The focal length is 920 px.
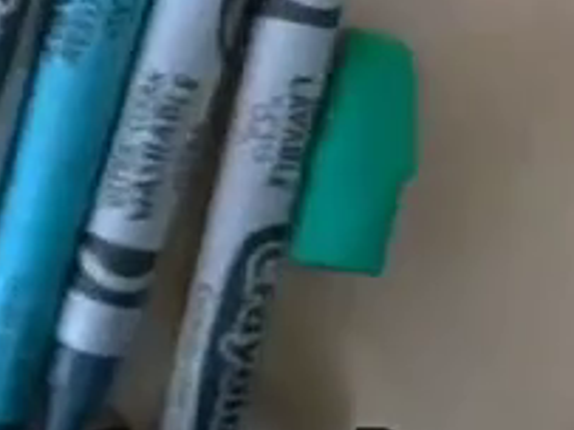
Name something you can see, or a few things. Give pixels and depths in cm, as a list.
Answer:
- short green stub [357, 148]: 10.1 cm

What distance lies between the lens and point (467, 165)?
109 mm

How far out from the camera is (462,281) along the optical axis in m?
0.113

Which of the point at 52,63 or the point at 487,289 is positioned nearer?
the point at 52,63

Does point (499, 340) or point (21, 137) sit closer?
point (21, 137)

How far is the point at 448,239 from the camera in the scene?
0.364 ft

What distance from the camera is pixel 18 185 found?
0.090 meters

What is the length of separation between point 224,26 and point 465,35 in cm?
2.7

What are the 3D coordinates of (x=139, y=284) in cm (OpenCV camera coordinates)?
(-1.6, 0.7, 9.6)

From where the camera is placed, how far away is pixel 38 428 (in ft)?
0.332

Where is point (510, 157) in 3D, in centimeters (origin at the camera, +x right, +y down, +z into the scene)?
(2.5, -0.6, 11.0)

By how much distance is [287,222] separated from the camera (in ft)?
0.331

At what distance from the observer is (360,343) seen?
0.111 metres

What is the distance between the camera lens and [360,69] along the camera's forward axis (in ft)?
0.326
